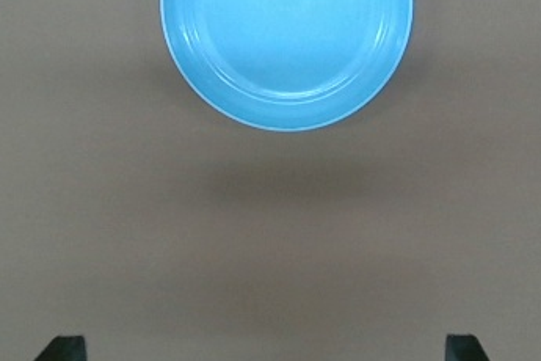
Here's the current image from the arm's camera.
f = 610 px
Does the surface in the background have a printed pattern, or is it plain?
It is plain, with only some soft, darker shading across it.
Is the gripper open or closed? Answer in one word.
Open
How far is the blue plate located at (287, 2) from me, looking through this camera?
Roughly 49.4 cm.
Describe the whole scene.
A shiny blue plate sits on a plain greyish-brown surface, partly cut off by the top edge of the photo. Two dark gripper fingertips show at the bottom left and bottom right. The surface between them is empty.
